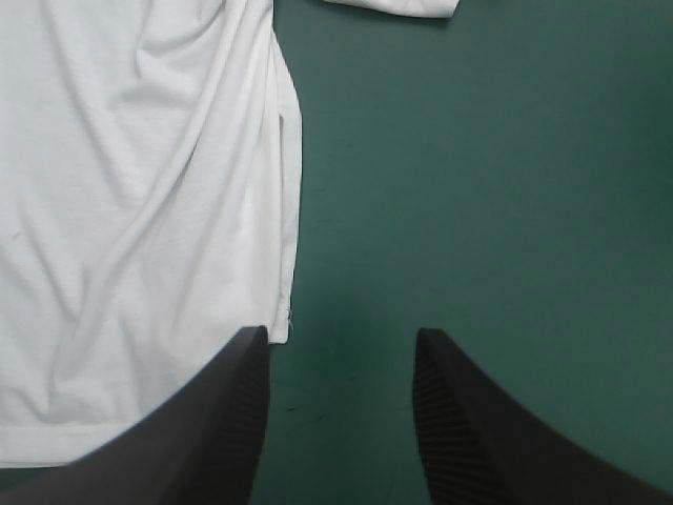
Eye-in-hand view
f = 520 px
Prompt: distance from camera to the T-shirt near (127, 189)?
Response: 13.8 in

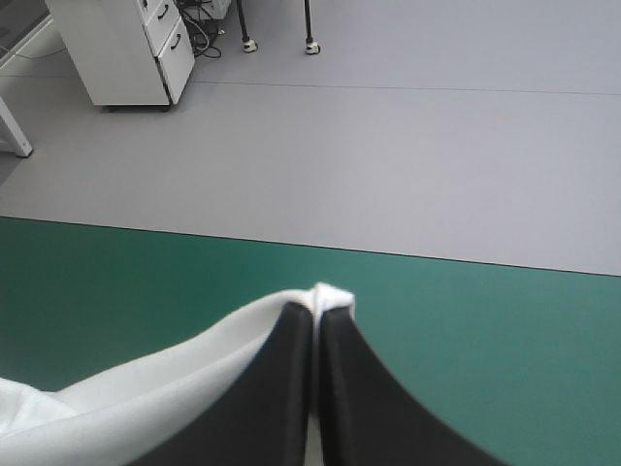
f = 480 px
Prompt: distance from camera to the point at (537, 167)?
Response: 70.4 in

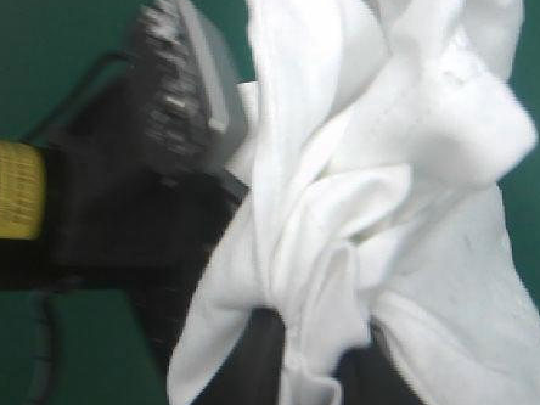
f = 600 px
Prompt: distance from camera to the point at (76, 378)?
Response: 17.2 in

